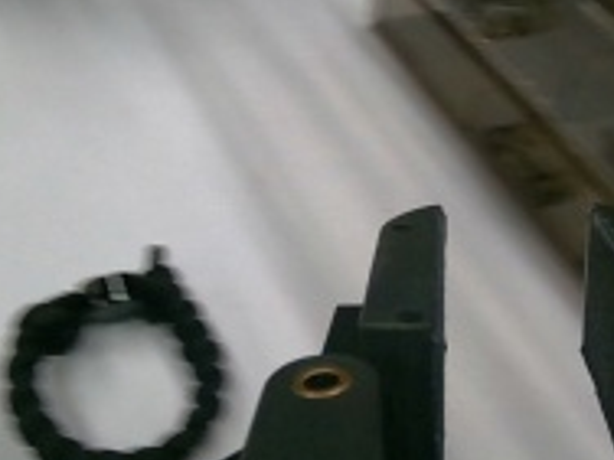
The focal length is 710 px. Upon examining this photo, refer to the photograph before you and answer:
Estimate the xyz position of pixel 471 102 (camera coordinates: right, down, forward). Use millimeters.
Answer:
(60, -46, 249)

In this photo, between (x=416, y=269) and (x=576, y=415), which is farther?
(x=576, y=415)

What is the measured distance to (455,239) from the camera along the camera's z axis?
226mm

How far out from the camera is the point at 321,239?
226 millimetres

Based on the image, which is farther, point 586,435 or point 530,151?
point 530,151

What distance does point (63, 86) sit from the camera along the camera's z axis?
0.270m

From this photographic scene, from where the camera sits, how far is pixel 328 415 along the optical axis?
0.216 ft

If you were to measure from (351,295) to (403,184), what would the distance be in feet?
0.171

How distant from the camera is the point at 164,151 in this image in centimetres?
25.1

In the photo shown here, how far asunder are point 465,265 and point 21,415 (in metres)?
0.125

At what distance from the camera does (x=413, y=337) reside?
2.89 inches

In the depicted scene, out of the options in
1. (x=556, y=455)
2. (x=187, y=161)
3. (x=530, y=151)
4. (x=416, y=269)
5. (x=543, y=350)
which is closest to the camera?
(x=416, y=269)

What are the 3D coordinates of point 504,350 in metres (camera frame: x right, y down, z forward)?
(0.057, 0.035, 0.198)

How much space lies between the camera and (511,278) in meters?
0.216

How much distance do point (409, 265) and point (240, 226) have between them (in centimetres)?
14.6

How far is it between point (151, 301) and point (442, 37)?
0.458ft

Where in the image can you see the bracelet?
(112, 367)

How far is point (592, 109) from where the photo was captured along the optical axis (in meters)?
0.181
